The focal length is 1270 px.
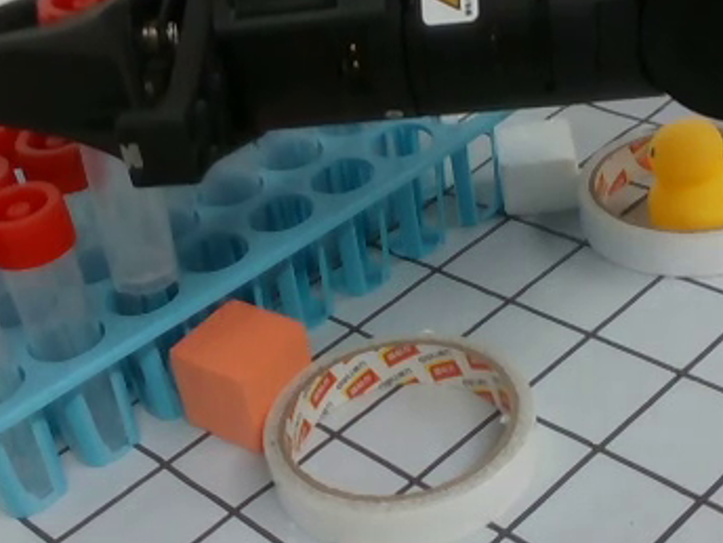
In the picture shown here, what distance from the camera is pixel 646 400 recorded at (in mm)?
443

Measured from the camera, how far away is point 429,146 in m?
0.517

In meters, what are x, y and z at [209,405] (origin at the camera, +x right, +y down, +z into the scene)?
(-0.055, 0.048, 0.457)

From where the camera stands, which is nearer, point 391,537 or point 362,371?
point 391,537

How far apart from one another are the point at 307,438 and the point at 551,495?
0.092 m

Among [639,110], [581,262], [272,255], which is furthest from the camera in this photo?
[639,110]

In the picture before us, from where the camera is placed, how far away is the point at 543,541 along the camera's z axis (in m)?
0.395

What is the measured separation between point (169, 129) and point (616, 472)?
183 millimetres

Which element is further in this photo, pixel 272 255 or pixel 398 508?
pixel 272 255

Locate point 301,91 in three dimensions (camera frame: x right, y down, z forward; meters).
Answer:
(-0.018, -0.053, 0.378)

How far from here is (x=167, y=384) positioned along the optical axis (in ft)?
1.534

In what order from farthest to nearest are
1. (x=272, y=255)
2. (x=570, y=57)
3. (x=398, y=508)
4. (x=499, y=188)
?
1. (x=499, y=188)
2. (x=272, y=255)
3. (x=398, y=508)
4. (x=570, y=57)

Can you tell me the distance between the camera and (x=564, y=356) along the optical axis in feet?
1.544

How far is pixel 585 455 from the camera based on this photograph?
42.4cm

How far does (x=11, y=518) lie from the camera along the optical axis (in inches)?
17.42

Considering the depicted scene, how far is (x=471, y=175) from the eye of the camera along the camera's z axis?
1.811 ft

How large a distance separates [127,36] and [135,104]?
0.019 meters

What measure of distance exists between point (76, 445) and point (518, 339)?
16.7 cm

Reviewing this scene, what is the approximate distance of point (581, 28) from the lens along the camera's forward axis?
0.355 metres

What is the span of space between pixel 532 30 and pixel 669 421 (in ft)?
0.493

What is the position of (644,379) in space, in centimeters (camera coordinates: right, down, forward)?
(10.0, 3.8, 45.2)

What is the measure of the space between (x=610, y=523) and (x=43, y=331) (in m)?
0.195
